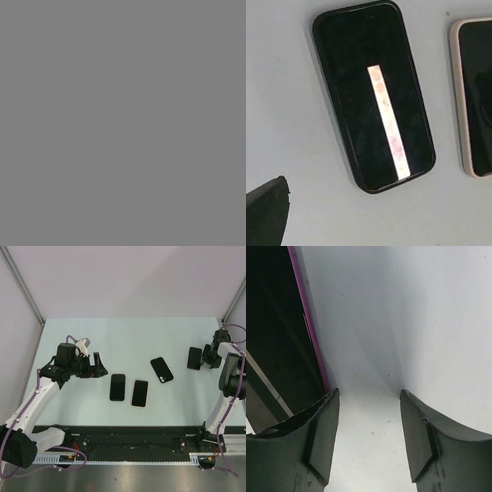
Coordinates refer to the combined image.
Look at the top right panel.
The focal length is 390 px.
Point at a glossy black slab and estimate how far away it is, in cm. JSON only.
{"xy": [372, 94], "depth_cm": 31.6}
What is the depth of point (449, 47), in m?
0.357
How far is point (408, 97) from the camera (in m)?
0.331
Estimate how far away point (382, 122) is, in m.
0.323
